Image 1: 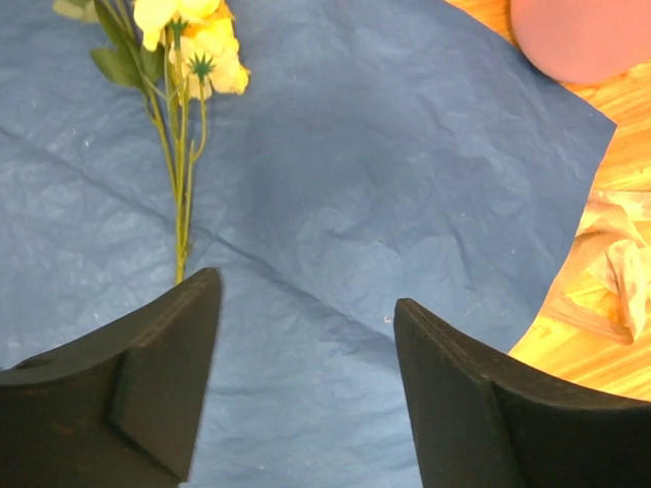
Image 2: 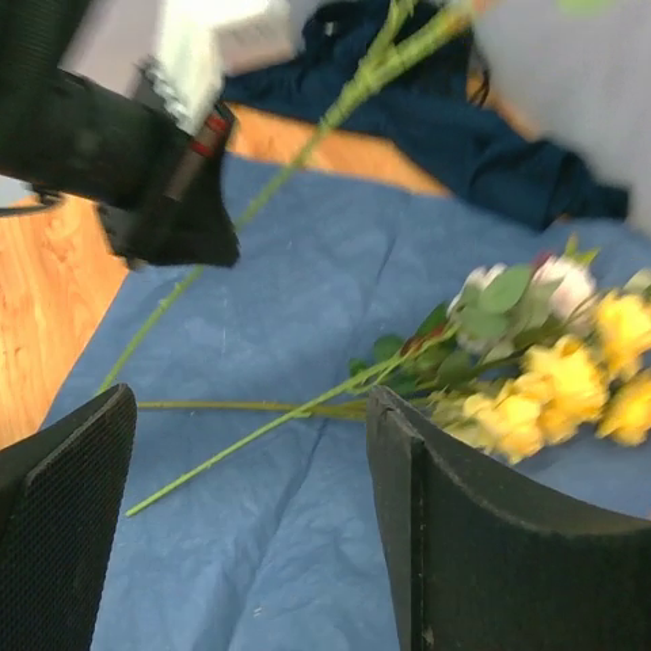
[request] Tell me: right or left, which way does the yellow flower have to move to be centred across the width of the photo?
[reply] Left.
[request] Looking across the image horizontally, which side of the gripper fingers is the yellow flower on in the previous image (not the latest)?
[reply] Left.
